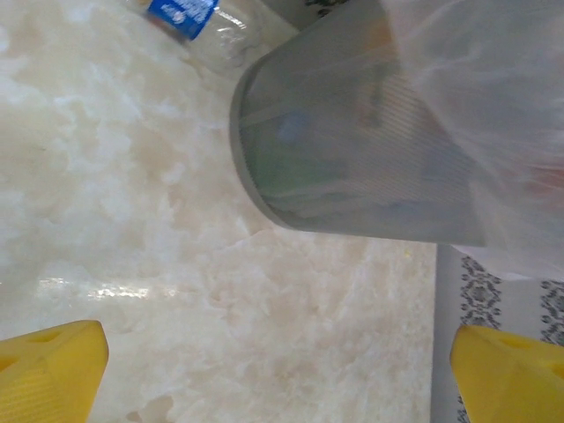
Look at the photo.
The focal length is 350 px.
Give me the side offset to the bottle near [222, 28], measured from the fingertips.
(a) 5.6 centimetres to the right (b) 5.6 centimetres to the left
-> b
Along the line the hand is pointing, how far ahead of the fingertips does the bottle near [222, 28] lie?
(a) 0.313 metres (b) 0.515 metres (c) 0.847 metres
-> a
